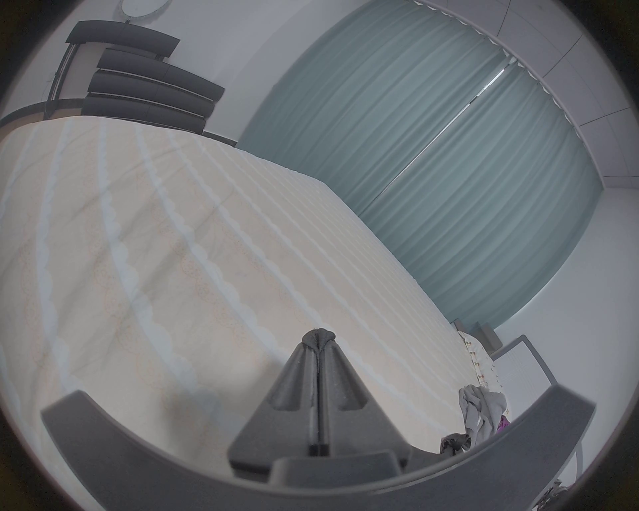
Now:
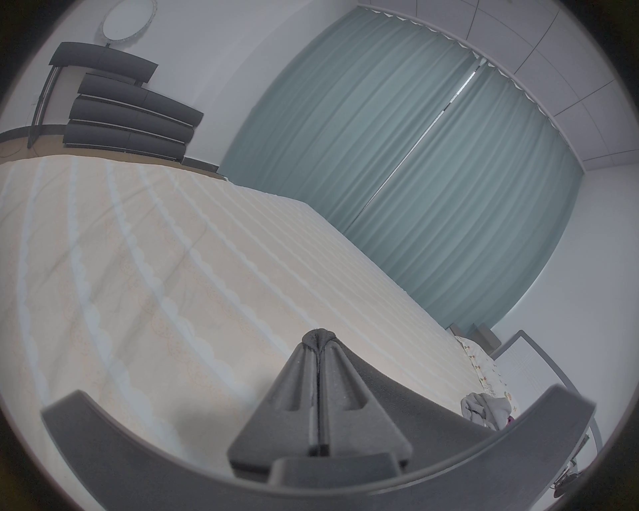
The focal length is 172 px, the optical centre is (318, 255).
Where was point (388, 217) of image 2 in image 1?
[405, 205]
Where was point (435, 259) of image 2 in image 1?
[447, 252]
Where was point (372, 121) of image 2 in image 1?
[397, 106]
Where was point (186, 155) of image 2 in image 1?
[205, 129]
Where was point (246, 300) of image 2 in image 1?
[270, 257]
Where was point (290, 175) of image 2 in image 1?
[309, 154]
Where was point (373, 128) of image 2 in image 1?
[397, 113]
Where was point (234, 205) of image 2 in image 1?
[258, 175]
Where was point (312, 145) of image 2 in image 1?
[334, 126]
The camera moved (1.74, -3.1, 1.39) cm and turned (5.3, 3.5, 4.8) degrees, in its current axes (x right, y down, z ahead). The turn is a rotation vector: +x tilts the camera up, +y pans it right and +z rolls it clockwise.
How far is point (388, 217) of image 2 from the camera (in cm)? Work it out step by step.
In image 1: (405, 205)
Lens distortion: too large to triangulate
Depth by eye ≈ 130.1 cm
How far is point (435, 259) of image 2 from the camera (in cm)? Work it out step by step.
In image 1: (447, 252)
Lens distortion: too large to triangulate
Depth by eye ≈ 123.6 cm
